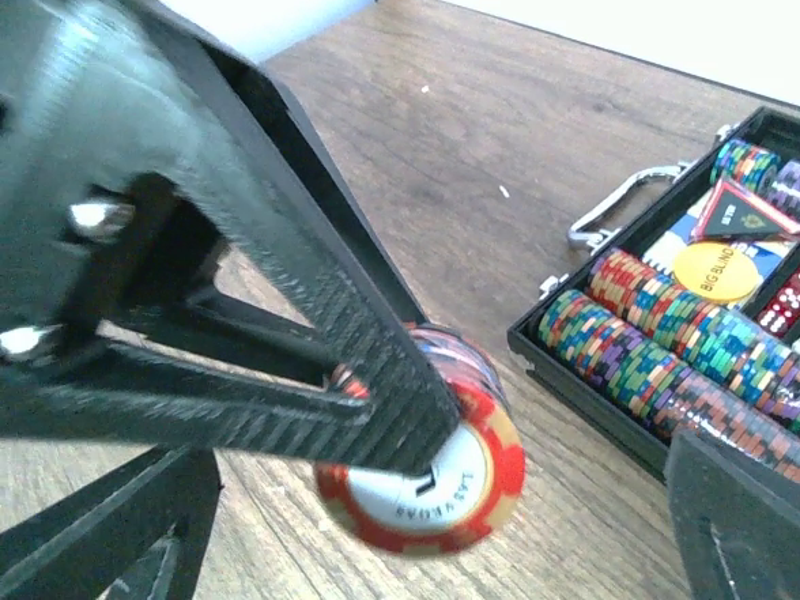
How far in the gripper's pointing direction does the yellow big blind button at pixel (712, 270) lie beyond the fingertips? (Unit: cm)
about 22.3 cm
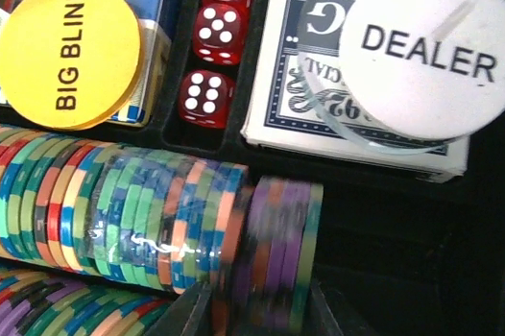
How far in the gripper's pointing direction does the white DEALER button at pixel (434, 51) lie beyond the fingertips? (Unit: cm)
about 2.9 cm
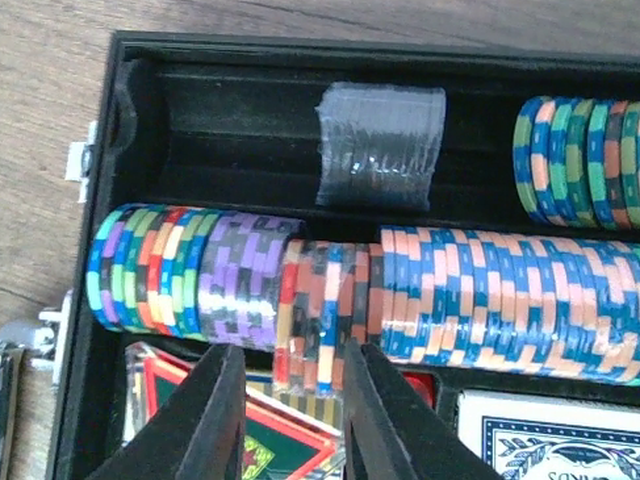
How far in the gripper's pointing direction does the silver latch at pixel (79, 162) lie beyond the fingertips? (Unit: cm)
about 7.9 cm
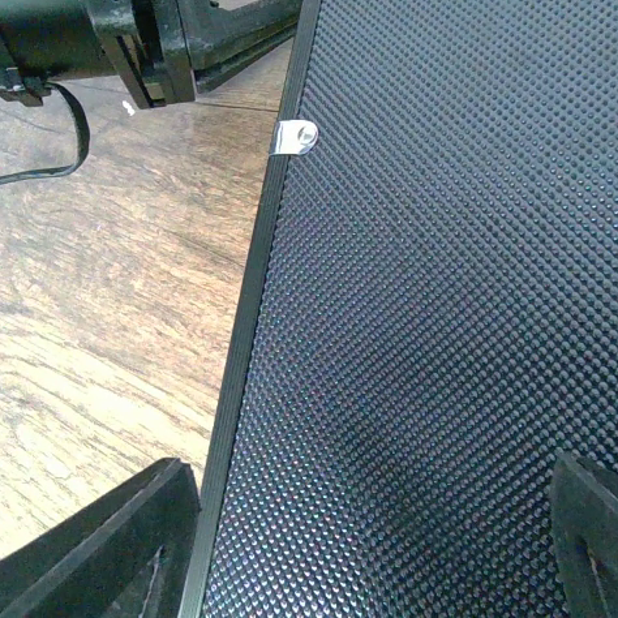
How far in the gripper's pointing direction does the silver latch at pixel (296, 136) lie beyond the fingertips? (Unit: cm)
about 8.1 cm
